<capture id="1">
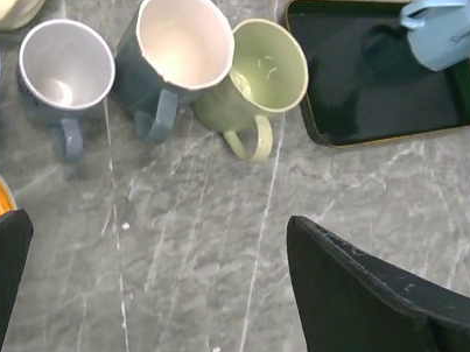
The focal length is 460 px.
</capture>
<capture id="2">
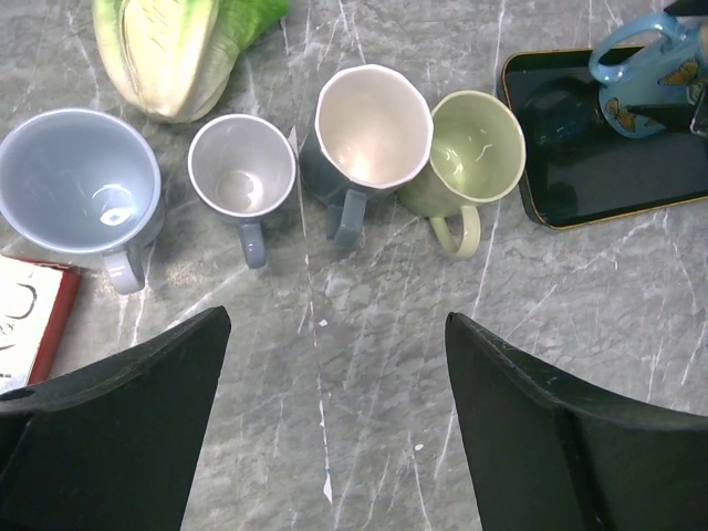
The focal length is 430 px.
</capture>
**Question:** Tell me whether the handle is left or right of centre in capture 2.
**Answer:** right

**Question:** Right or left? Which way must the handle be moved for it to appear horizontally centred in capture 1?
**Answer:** right

